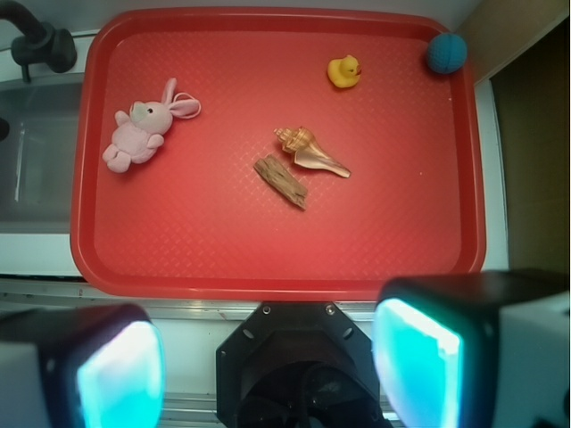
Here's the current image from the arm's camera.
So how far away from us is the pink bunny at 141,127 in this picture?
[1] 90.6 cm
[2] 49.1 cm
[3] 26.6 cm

3

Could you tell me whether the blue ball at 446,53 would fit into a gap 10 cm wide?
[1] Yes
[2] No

1

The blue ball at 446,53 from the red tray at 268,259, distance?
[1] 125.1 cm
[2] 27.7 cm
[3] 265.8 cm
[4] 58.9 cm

2

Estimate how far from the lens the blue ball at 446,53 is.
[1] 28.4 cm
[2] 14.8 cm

1

